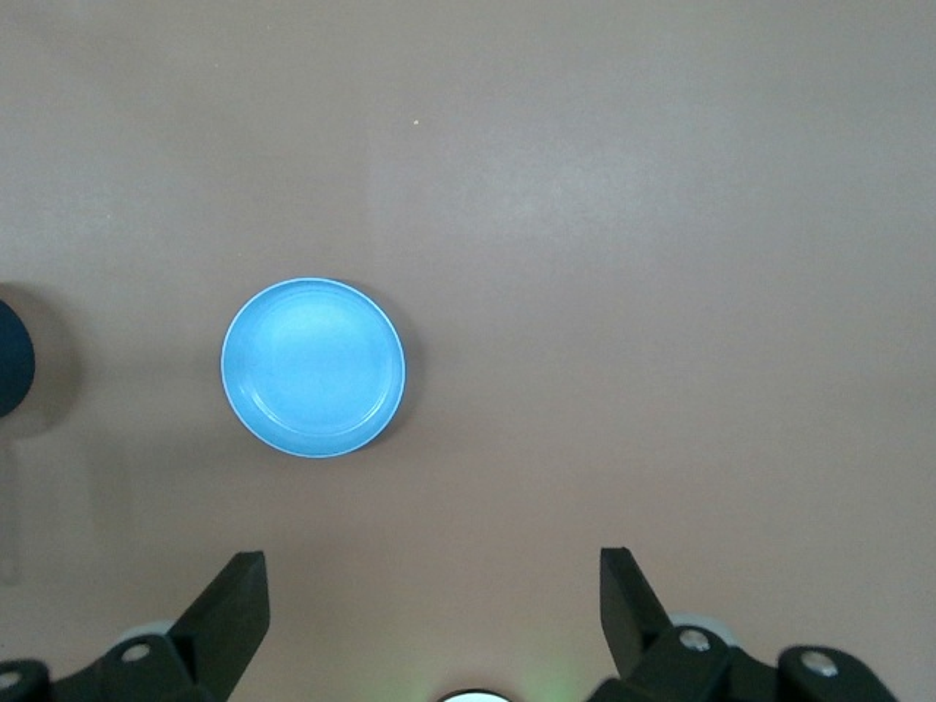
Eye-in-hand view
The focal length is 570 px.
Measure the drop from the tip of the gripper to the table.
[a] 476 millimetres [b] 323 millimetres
a
